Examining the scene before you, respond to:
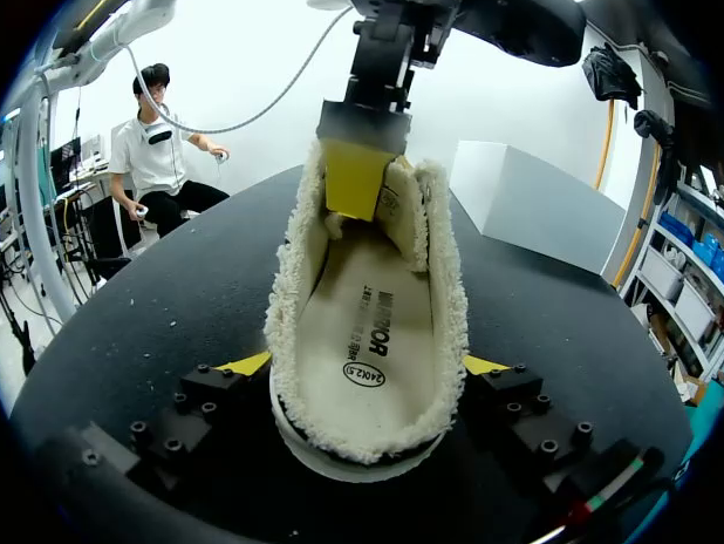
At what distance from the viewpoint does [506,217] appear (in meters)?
0.31

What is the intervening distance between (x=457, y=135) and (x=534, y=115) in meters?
0.54

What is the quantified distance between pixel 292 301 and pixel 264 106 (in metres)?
1.60

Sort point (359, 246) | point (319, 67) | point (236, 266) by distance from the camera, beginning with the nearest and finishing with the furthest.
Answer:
point (359, 246)
point (236, 266)
point (319, 67)

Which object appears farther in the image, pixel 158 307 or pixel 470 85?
pixel 470 85

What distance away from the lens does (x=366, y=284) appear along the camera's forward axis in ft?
0.47

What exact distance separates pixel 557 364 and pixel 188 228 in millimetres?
383

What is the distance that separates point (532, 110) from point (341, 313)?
160.0cm

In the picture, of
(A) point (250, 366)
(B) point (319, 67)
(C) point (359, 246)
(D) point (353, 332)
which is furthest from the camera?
(B) point (319, 67)

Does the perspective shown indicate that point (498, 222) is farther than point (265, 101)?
No

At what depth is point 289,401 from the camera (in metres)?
0.07

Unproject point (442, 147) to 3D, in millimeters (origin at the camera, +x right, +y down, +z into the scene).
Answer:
(443, -689, 1190)

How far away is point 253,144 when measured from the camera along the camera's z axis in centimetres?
131.8

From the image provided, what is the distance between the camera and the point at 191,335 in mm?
118

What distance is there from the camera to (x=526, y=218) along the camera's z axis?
0.30 m

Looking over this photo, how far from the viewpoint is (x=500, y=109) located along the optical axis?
38.96 inches

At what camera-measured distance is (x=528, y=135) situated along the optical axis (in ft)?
3.37

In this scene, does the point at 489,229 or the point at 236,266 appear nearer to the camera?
the point at 236,266

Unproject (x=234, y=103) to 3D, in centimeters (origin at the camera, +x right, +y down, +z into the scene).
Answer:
(-81.6, -107.0, 114.9)

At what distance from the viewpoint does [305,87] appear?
112.7 cm

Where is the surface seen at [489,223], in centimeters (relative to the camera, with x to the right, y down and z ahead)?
(18.5, -7.0, 32.1)

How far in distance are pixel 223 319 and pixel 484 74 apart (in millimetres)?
1548

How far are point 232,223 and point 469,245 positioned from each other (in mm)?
287
